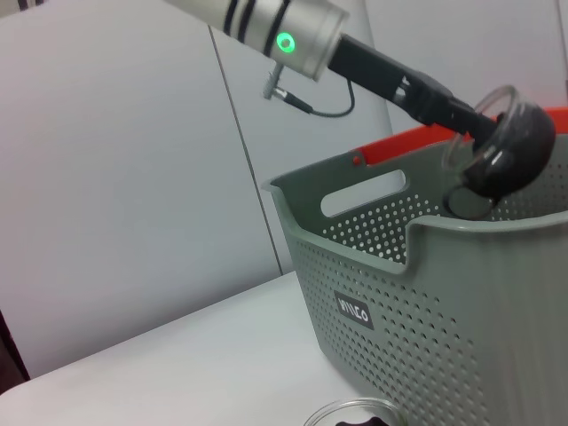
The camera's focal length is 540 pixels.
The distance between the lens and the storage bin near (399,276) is 32.8 centimetres.
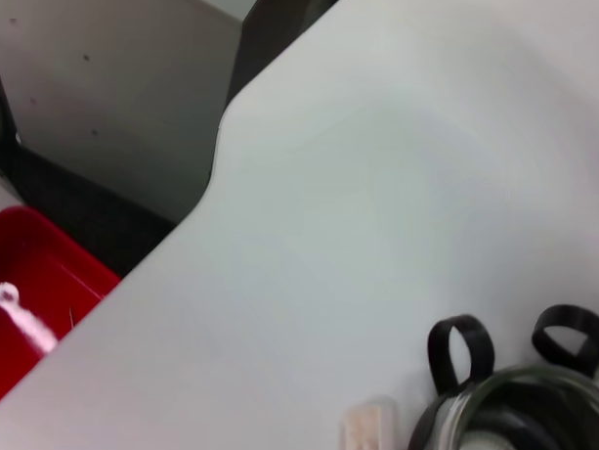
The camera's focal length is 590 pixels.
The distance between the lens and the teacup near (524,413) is 21.6 centimetres.
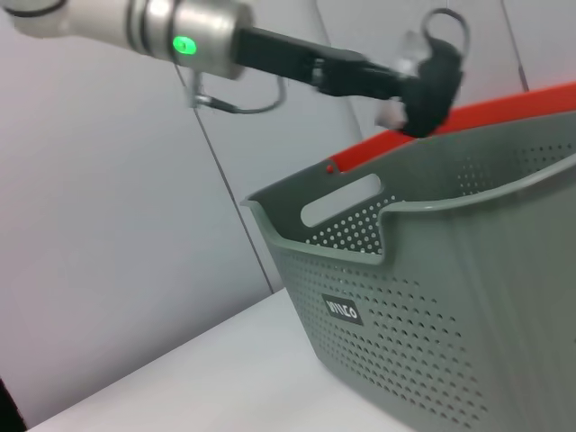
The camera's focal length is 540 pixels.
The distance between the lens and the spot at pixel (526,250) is 27.6 centimetres.
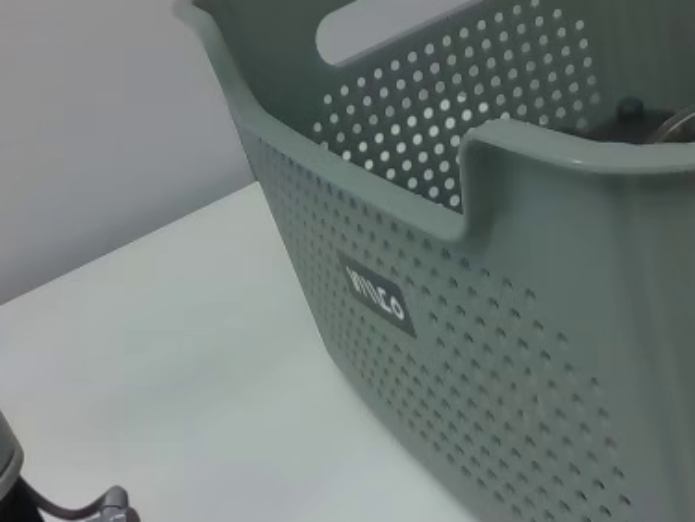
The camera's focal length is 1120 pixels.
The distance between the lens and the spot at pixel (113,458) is 54.6 centimetres.
